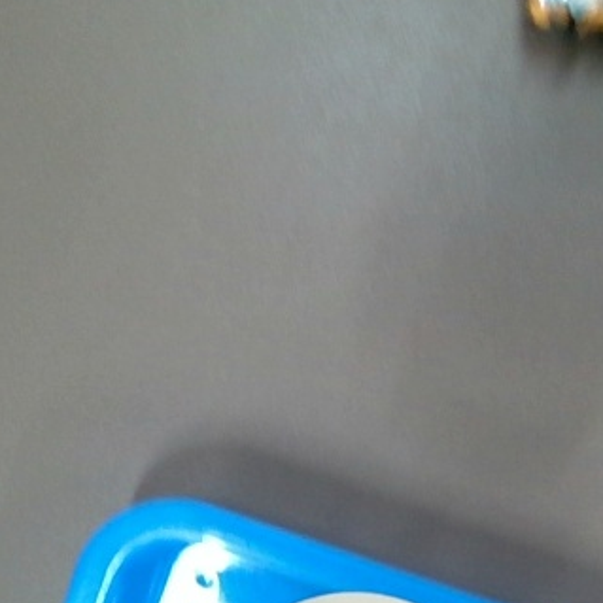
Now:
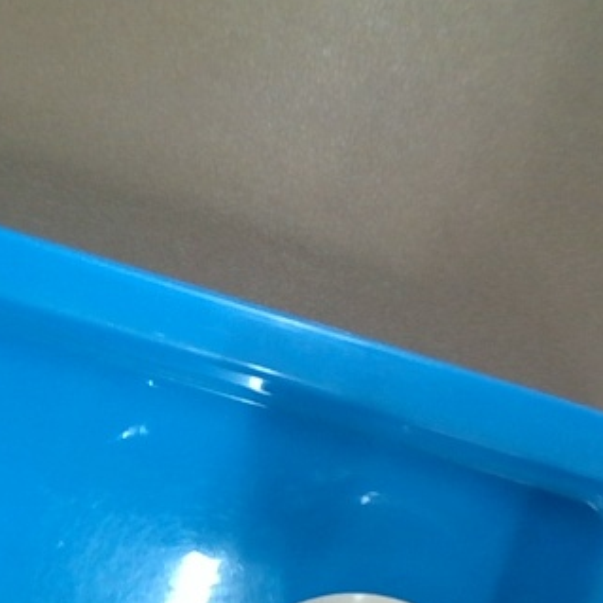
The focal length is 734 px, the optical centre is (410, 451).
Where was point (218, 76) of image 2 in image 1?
[463, 436]
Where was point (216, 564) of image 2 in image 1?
out of view
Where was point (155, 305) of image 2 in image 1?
out of view
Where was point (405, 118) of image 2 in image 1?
[579, 466]
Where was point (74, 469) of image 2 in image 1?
out of view
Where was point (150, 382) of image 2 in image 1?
out of view
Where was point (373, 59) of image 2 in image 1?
[562, 431]
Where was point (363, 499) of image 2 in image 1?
out of view
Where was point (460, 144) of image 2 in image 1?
out of view
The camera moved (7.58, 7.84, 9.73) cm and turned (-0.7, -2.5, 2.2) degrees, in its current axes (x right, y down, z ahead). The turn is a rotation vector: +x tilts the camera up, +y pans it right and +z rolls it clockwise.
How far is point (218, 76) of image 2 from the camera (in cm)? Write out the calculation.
Match in image 1: (463, 436)
Lens distortion: small
Without the rotation = (463, 436) rotated by (0.7, 2.5, -2.2) degrees = (495, 424)
Disparity in y = 424 − 76 = 348 px
Pixels from centre = 424 − 451 = -27 px
Depth = (focal length × move down − pixels from centre × move ahead) / disparity = (734 × 7.84 − (-27) × 9.73) / 348 = (5754.56 − (-262.71)) / 348 = 6017.27 / 348 = 17.3 cm
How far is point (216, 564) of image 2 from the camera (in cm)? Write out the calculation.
Match in image 1: out of view, so can't triangulate
Depth ≈ 19.0 cm
